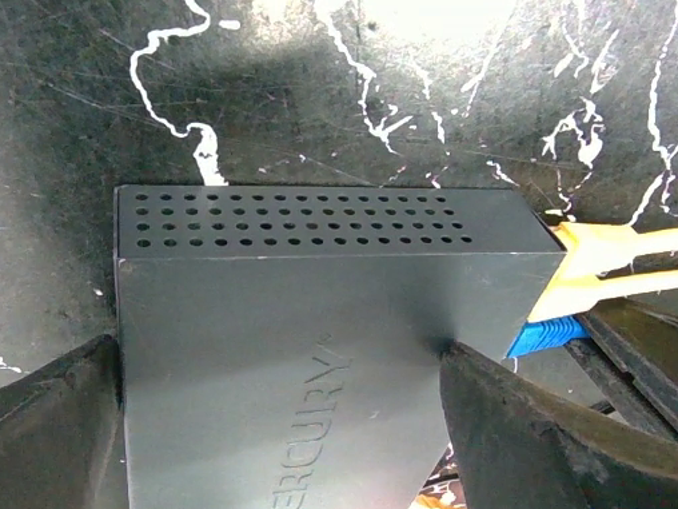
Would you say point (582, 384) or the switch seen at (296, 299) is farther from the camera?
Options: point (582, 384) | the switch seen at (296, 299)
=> point (582, 384)
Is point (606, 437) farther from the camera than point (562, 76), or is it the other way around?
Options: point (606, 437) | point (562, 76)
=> point (562, 76)
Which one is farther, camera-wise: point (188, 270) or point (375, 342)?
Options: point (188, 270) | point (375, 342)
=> point (375, 342)
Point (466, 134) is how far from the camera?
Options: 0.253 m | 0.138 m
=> 0.138 m
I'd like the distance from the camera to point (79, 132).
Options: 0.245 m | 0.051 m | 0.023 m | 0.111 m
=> 0.111 m
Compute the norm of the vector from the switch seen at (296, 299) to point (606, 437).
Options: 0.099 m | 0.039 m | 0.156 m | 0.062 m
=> 0.062 m
